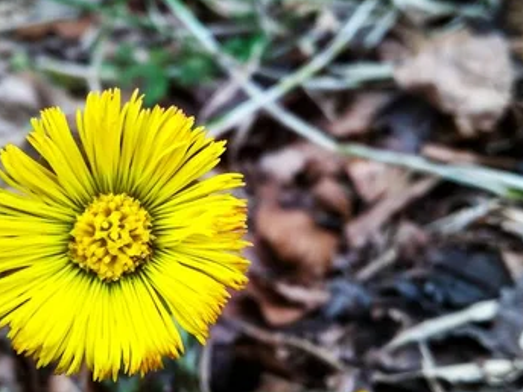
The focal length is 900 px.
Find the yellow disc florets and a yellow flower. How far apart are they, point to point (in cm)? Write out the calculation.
Yellow disc florets: at (111, 236), depth ≈ 10.4 cm
Yellow flower: at (108, 239), depth ≈ 10.4 cm
Offset in the image plane ≈ 0.1 cm
Depth offset = 10.4 - 10.4 = 0.0 cm
Straight-line distance = √(offset in the image plane² + depth offset²) = √(0.1² + 0.0²) = 0.1 cm
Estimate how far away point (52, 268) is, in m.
0.103
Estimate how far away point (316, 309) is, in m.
0.138
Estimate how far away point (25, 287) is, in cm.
9.9
